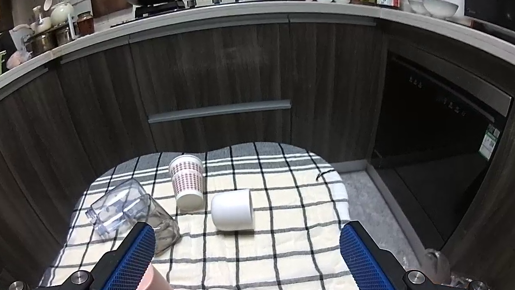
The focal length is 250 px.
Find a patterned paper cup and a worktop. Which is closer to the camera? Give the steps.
Patterned paper cup: at (187, 183), depth ≈ 45.7 cm
Worktop: at (244, 10), depth ≈ 77.1 cm
Comparison: 45.7 < 77.1
Answer: patterned paper cup
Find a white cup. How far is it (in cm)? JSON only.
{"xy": [233, 212], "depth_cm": 39.3}
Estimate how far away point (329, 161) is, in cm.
120.0
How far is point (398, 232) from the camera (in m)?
0.905
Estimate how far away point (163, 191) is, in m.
0.525
